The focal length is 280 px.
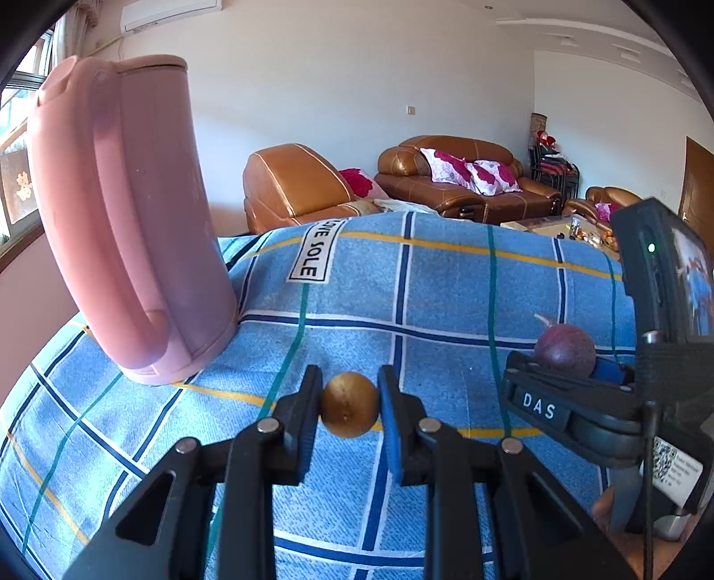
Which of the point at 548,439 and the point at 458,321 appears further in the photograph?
the point at 458,321

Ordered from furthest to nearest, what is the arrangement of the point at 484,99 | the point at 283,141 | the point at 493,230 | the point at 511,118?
the point at 511,118 > the point at 484,99 > the point at 283,141 > the point at 493,230

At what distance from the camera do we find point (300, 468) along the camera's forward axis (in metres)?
0.064

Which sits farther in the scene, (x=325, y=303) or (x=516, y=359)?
(x=325, y=303)

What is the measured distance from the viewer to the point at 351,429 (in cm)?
10.2

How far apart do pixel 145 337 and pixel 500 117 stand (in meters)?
4.008

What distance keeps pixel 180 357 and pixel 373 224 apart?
19.5cm

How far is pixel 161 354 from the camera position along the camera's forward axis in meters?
0.118

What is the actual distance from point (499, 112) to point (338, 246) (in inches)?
151.39

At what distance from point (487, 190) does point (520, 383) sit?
2.441m

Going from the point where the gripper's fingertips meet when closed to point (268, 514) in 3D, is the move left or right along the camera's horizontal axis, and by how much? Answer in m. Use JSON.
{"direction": "left", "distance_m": 0.018}

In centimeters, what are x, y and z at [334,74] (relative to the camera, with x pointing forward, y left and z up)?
(168.7, 11.8, 193.8)

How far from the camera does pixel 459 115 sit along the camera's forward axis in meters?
2.327

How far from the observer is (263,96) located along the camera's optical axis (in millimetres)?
1589

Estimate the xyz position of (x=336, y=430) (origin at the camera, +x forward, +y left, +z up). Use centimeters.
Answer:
(10.3, 0.5, -5.1)

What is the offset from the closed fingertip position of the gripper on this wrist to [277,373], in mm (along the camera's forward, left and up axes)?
(50, 49, -13)

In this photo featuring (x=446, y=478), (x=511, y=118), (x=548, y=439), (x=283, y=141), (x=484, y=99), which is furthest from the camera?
(x=511, y=118)

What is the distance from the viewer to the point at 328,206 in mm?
987

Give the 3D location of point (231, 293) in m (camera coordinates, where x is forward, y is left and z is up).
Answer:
(0.226, 0.104, 0.010)

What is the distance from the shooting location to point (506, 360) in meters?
0.180

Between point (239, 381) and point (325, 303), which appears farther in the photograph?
point (325, 303)

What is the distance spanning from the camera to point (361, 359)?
191 millimetres

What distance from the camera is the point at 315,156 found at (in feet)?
3.537

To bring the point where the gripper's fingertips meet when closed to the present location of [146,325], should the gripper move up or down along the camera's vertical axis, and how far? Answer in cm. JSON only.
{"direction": "up", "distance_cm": 2.6}

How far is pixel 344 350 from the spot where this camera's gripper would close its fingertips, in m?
0.068

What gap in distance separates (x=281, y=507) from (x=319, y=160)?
1.205 meters

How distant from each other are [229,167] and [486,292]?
219.1 centimetres
